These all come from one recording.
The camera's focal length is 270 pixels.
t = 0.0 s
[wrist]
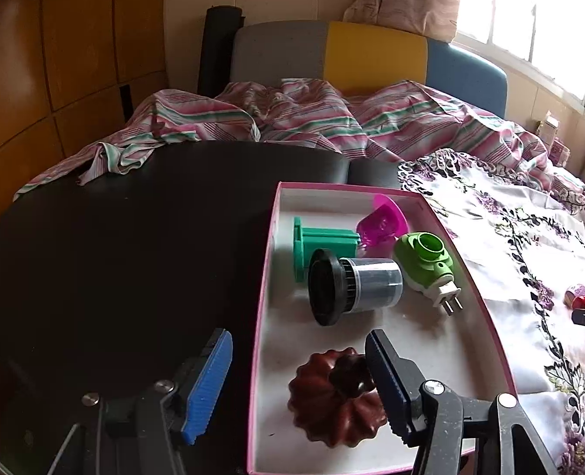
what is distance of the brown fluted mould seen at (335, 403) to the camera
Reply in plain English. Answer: The z-distance from the camera to the brown fluted mould seen at (335, 403) is 12.4 centimetres.
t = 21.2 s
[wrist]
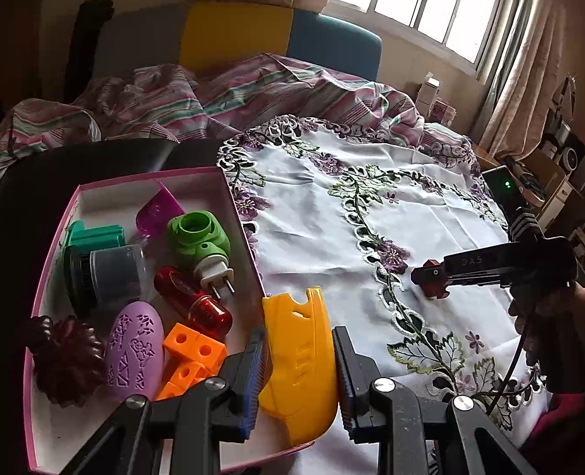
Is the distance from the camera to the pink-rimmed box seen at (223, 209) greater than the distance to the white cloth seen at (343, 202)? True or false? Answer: false
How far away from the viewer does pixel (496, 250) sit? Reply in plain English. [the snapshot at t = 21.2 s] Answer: The z-distance from the camera to pixel (496, 250) is 16.7 centimetres.
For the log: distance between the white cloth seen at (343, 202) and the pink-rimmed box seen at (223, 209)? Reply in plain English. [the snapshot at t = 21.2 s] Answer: The estimated distance from the pink-rimmed box seen at (223, 209) to the white cloth seen at (343, 202) is 17.3 centimetres.
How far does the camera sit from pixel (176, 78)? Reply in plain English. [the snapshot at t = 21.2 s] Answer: The distance from the camera to pixel (176, 78) is 60.0 centimetres.
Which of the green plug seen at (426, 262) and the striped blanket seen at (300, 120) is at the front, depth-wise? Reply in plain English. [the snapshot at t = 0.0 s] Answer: In the depth comparison of the green plug seen at (426, 262) and the striped blanket seen at (300, 120), the closer one is the green plug.
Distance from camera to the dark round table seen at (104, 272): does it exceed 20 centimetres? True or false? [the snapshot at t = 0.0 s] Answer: true
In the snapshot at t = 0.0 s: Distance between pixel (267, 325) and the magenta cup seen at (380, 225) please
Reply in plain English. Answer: A string stretched from pixel (267, 325) to the magenta cup seen at (380, 225) would measure 14.9 centimetres.
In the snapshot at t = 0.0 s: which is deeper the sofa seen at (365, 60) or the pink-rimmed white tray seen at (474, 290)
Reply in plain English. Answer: Looking at the sofa seen at (365, 60) and the pink-rimmed white tray seen at (474, 290), the one further back is the sofa.
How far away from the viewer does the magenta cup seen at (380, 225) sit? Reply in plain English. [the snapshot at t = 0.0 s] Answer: The magenta cup seen at (380, 225) has a depth from the camera of 26.1 centimetres.
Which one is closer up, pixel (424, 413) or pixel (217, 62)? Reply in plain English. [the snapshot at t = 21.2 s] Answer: Of pixel (424, 413) and pixel (217, 62), the shallower in depth is pixel (424, 413).
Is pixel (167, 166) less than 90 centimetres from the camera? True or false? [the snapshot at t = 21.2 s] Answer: true
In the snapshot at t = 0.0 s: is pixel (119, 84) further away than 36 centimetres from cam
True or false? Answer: true
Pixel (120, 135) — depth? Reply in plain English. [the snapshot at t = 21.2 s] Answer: The distance between the lens and pixel (120, 135) is 48.4 centimetres.
